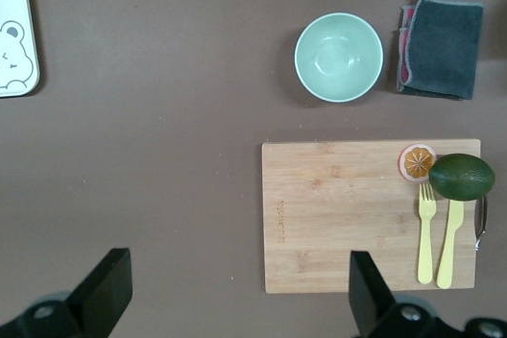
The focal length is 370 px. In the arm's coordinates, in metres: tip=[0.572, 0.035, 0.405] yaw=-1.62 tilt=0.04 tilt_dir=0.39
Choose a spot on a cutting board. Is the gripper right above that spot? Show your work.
Cutting board: at (337, 197)
Spot straight below the gripper: (263, 143)
Offset right in the picture: about 0.111 m
Offset up in the picture: about -0.083 m
Picture right, in the arm's axes = (cos(yaw), sin(yaw)) = (cos(-1.62), sin(-1.62)) = (-0.049, -0.999)
Picture up, in the arm's axes = (-sin(yaw), cos(yaw)) = (0.999, -0.049)
Move = offset right * picture right + offset up * picture up = 0.111 * (-0.049, -0.999) + (-0.083) * (0.999, -0.049) = (-0.088, -0.107) m
New position = tip + move = (0.572, 0.035) + (-0.088, -0.107) = (0.484, -0.072) m
Distance to move = sqrt((-0.088)^2 + (-0.107)^2) = 0.139 m
Lined up (within 0.02 m)? 0.139 >= 0.02, so no
